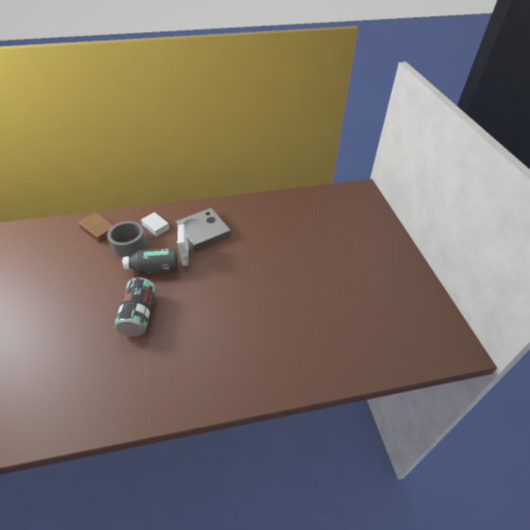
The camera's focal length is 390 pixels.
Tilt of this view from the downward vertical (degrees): 42 deg
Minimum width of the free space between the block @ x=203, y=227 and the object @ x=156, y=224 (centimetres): 2 cm
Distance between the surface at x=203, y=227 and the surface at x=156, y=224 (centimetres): 14 cm
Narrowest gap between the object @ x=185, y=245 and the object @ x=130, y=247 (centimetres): 10 cm
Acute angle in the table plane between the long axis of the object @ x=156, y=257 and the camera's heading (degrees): 83 deg
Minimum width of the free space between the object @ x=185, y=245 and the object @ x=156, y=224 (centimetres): 9 cm
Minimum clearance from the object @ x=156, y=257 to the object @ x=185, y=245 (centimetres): 1 cm
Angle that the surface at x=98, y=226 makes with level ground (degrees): 0 deg
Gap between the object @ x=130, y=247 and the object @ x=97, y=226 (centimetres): 2 cm
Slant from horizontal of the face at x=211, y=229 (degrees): 0 deg
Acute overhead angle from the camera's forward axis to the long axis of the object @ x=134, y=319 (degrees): 0 deg
